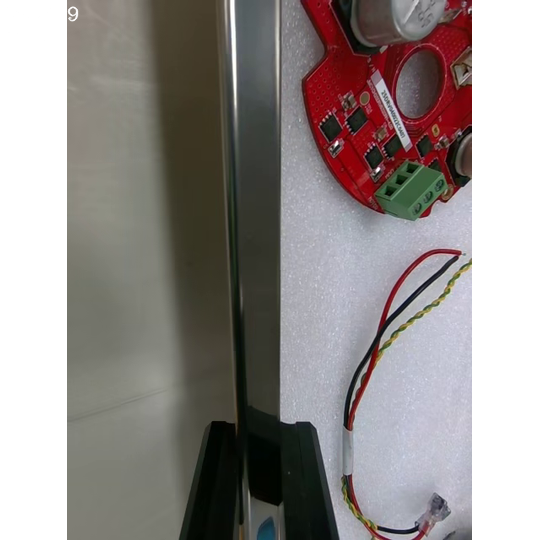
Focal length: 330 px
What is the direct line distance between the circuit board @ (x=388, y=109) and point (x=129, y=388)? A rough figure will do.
roughly 16 cm
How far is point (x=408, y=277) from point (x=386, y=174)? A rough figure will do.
roughly 6 cm
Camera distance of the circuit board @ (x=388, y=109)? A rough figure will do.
roughly 14 cm
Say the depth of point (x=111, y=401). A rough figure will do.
roughly 13 cm
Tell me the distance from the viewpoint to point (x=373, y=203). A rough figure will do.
roughly 16 cm
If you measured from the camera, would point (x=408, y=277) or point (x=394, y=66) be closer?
point (x=394, y=66)
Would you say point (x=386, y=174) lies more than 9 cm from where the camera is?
yes
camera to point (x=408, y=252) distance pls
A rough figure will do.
roughly 18 cm
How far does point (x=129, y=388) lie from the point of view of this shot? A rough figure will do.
roughly 13 cm
